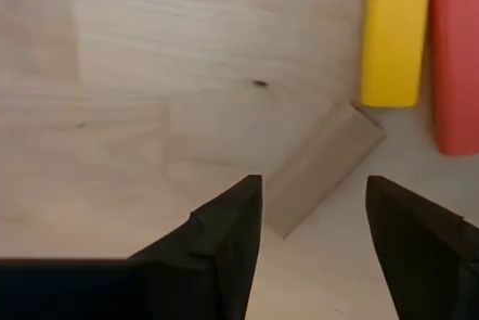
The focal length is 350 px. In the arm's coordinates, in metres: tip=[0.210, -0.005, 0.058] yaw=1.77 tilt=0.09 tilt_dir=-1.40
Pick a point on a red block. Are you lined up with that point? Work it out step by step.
Red block: at (465, 66)
Where the gripper would land: (317, 117)
Gap right in the picture ≈ 0.062 m
Gap up in the picture ≈ 0.028 m
Picture right, in the arm's axes = (cos(yaw), sin(yaw)) = (cos(1.77), sin(1.77)) = (-0.198, 0.980)
Picture up, in the arm's axes = (-sin(yaw), cos(yaw)) = (-0.980, -0.198)
Move = gap right · picture right + gap up · picture up = 0.062 · (-0.198, 0.980) + 0.028 · (-0.980, -0.198) = (-0.040, 0.055) m
Target = tip + move = (0.210, -0.005) + (-0.040, 0.055) = (0.170, 0.050) m
Distance to move = √((-0.040)² + 0.055²) = 0.068 m
Lined up (within 0.02 m)? 0.068 ≥ 0.02, so no
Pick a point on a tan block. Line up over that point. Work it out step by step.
Tan block: at (322, 165)
Where the gripper would land: (317, 117)
Gap right in the picture ≈ 0.003 m
Gap up in the picture ≈ -0.025 m
Picture right, in the arm's axes = (cos(yaw), sin(yaw)) = (cos(1.77), sin(1.77)) = (-0.198, 0.980)
Picture up, in the arm's axes = (-sin(yaw), cos(yaw)) = (-0.980, -0.198)
Move = gap right · picture right + gap up · picture up = 0.003 · (-0.198, 0.980) + (-0.025) · (-0.980, -0.198) = (0.024, 0.008) m
Target = tip + move = (0.210, -0.005) + (0.024, 0.008) = (0.234, 0.003) m
Distance to move = √(0.024² + 0.008²) = 0.025 m
Lined up before moving (within 0.02 m)? 0.025 ≥ 0.02, so no
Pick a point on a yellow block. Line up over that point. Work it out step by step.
Yellow block: at (397, 17)
Where the gripper would land: (317, 117)
Gap right in the picture ≈ 0.030 m
Gap up in the picture ≈ 0.048 m
Picture right, in the arm's axes = (cos(yaw), sin(yaw)) = (cos(1.77), sin(1.77)) = (-0.198, 0.980)
Picture up, in the arm's axes = (-sin(yaw), cos(yaw)) = (-0.980, -0.198)
Move = gap right · picture right + gap up · picture up = 0.030 · (-0.198, 0.980) + 0.048 · (-0.980, -0.198) = (-0.053, 0.020) m
Target = tip + move = (0.210, -0.005) + (-0.053, 0.020) = (0.157, 0.015) m
Distance to move = √((-0.053)² + 0.020²) = 0.057 m
Lined up before moving (within 0.02 m)? 0.057 ≥ 0.02, so no
